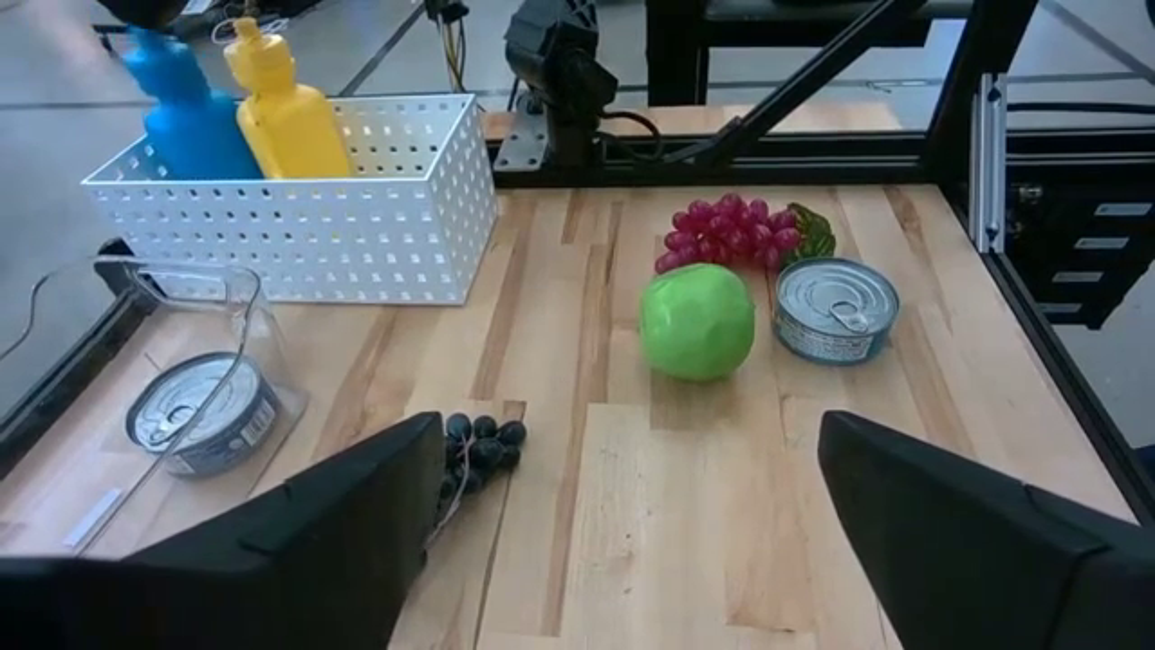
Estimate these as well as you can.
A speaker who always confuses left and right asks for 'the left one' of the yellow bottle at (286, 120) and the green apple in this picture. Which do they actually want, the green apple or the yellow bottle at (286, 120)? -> the green apple
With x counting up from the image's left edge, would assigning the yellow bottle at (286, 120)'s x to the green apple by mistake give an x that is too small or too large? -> too small
